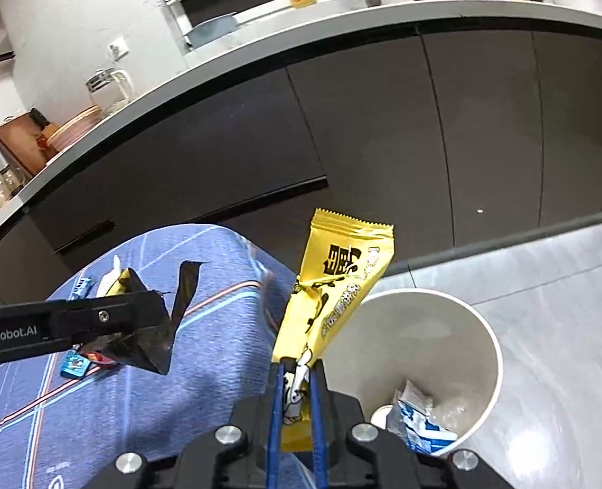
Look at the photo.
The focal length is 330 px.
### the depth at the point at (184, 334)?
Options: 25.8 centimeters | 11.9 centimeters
25.8 centimeters

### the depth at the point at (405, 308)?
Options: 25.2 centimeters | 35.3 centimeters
35.3 centimeters

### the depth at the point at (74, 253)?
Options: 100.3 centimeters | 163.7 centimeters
100.3 centimeters

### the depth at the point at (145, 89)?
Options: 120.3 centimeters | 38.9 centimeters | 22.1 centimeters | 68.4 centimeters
120.3 centimeters

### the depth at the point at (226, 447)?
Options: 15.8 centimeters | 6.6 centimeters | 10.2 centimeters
6.6 centimeters

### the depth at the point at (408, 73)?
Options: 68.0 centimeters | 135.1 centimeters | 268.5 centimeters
68.0 centimeters

